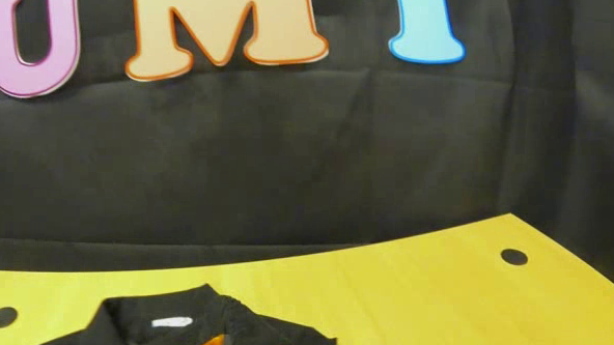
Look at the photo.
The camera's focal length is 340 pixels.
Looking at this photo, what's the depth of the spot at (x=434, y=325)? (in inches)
13.3 inches.

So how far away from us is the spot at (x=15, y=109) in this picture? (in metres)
0.435 metres.

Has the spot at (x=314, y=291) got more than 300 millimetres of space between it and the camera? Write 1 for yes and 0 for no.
1

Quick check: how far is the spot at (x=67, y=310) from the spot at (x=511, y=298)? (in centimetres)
61.6 centimetres.

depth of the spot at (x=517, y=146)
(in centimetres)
55.5 centimetres.

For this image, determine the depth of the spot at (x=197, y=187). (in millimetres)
560 millimetres.

